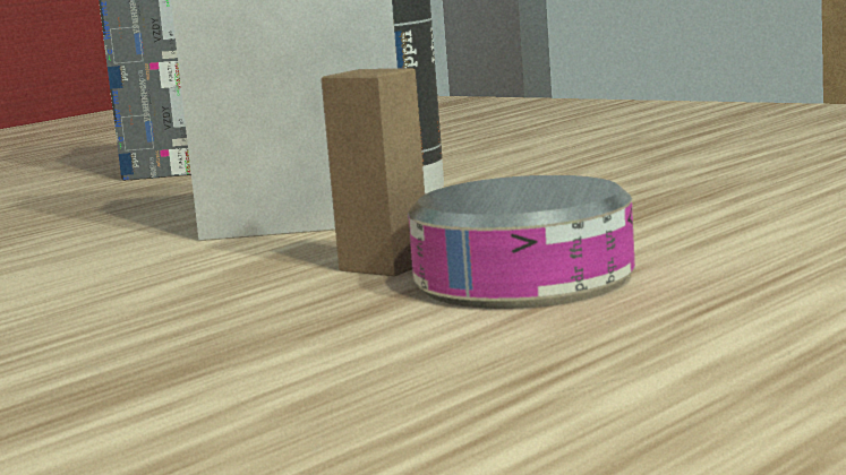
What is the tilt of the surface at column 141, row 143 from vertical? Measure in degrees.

0

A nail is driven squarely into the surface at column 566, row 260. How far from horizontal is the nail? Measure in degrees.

0

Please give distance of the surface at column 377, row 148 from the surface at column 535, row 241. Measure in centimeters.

9.2

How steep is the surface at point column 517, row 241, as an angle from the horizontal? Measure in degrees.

90

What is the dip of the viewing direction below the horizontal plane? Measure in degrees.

12

